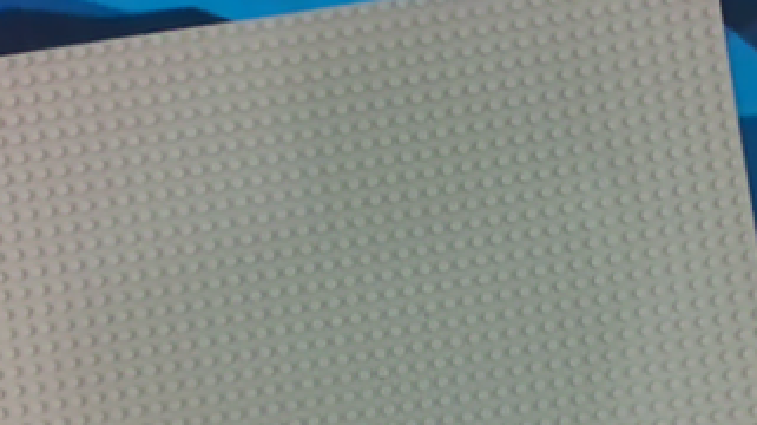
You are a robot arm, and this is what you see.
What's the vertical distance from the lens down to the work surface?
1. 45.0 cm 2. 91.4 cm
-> 1
